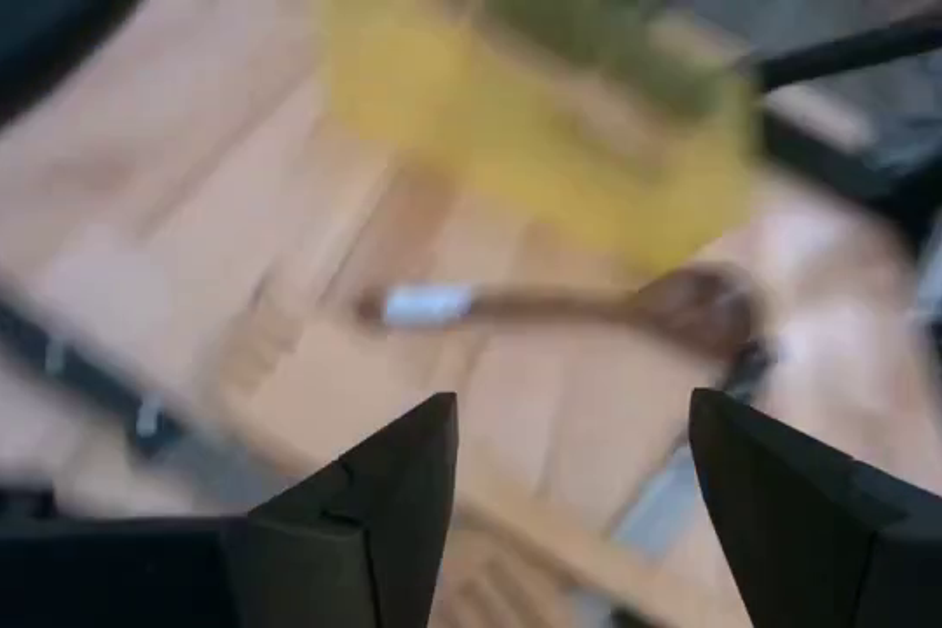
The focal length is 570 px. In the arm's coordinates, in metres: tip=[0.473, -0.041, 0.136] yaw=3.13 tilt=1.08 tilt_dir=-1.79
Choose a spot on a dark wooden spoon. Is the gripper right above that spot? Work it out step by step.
Dark wooden spoon: pixel (656, 306)
Where the gripper would land: (427, 591)
Offset right in the image ≈ 0.114 m
Offset up in the image ≈ 0.162 m
Image right, in the arm's axes = (cos(yaw), sin(yaw)) = (cos(3.13), sin(3.13)) = (-1.000, 0.012)
Image up, in the arm's axes = (-sin(yaw), cos(yaw)) = (-0.012, -1.000)
Move = offset right × image right + offset up × image up = 0.114 × (-1.000, 0.012) + 0.162 × (-0.012, -1.000) = (-0.116, -0.161) m
Goal = tip + move = (0.473, -0.041) + (-0.116, -0.161) = (0.357, -0.202) m
Length of the move = √((-0.116)² + (-0.161)²) = 0.198 m
Lined up (within 0.02 m)? 0.198 ≥ 0.02, so no
